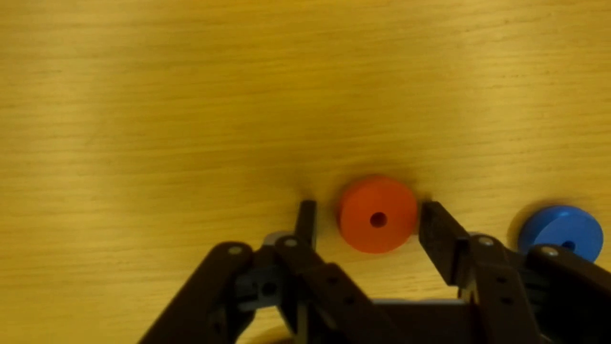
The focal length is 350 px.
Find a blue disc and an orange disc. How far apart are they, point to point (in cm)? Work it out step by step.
Blue disc: at (561, 226), depth ≈ 16.6 cm
Orange disc: at (378, 204), depth ≈ 15.7 cm
Difference across the image ≈ 8.9 cm
Depth difference = 16.6 − 15.7 = 0.9 cm
Distance = √(difference across the image² + depth difference²) = √(8.9² + 0.9²) = 8.9 cm
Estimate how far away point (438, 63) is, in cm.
14.7
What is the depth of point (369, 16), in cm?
14.0
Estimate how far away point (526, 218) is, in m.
0.174
